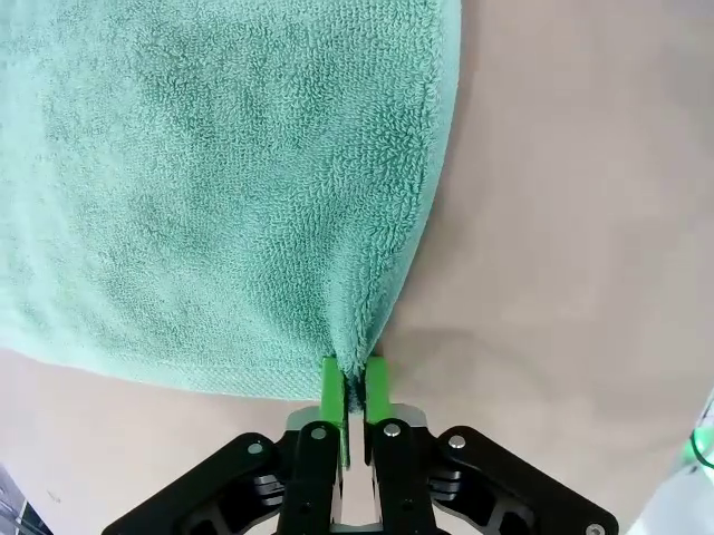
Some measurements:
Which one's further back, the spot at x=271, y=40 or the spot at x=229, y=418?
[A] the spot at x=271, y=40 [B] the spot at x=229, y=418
[B] the spot at x=229, y=418
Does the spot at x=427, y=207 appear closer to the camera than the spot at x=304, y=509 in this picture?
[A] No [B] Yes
[A] No
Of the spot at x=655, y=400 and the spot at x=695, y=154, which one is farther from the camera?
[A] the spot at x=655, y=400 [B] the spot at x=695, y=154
[A] the spot at x=655, y=400
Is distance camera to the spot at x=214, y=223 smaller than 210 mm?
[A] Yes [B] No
[A] Yes
